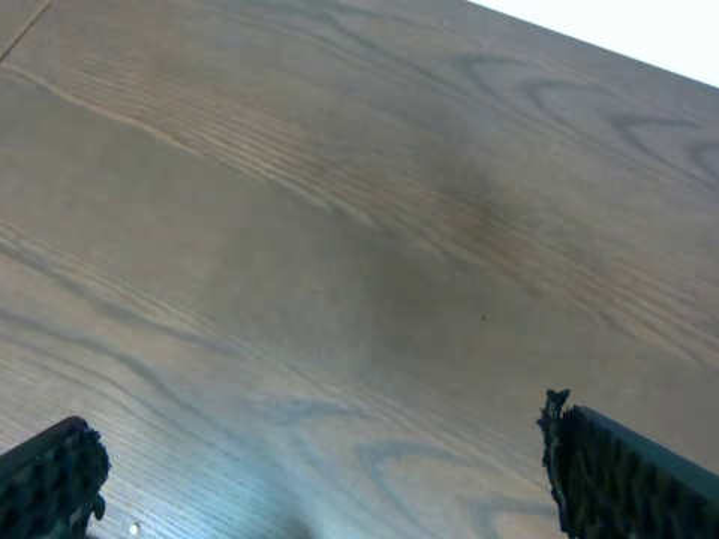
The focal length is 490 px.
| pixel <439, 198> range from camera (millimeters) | 558 |
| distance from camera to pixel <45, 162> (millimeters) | 539 |
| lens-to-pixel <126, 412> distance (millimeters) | 458 |
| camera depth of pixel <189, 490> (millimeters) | 440 |
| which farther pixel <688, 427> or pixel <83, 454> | pixel <688, 427> |
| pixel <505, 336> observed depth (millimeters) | 510 |
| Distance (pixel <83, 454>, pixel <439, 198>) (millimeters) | 506 |
